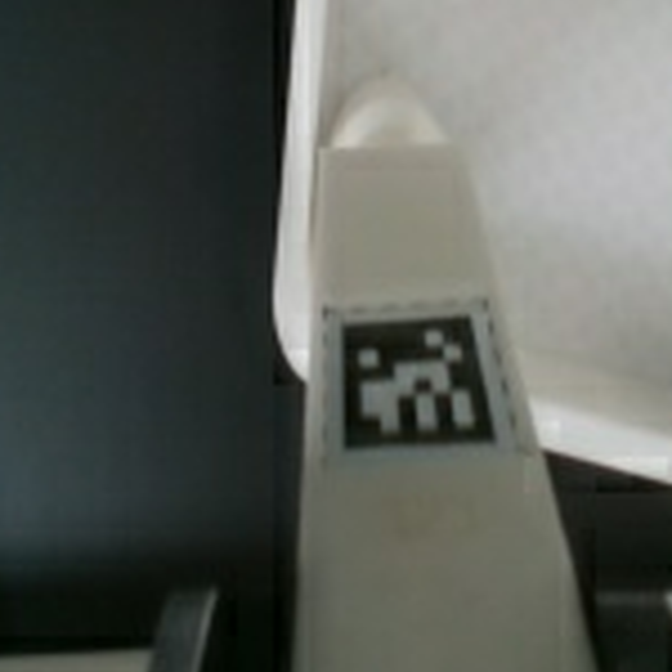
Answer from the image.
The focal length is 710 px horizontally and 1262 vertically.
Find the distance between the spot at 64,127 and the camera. Around 19.0 cm
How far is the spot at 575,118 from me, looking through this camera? Around 18.2 cm
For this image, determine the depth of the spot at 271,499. Around 20.6 cm
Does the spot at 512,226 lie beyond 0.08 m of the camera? Yes
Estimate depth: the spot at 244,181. Around 19.1 cm
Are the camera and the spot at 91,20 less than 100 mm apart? No
